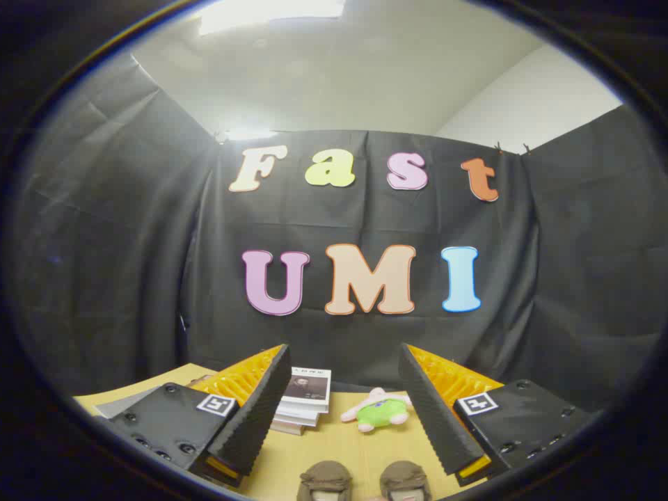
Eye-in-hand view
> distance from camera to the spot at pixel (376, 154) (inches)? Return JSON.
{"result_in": 44.3}
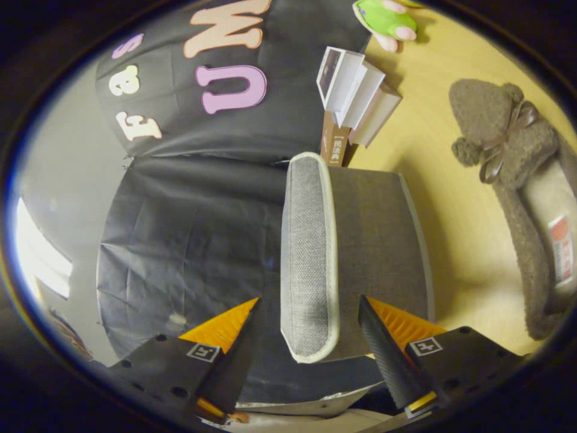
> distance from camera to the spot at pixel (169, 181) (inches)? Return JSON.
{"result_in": 40.9}
